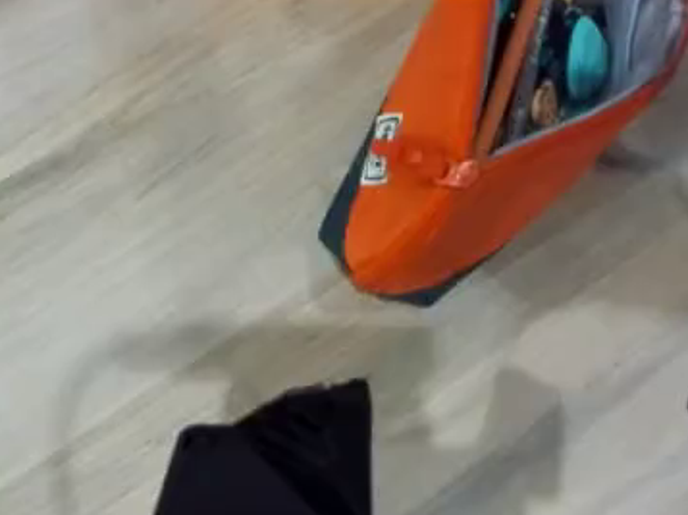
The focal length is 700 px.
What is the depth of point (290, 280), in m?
0.393
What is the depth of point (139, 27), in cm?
38.9
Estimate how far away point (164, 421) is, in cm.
38.2
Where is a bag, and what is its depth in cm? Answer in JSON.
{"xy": [459, 172], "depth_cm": 30.7}
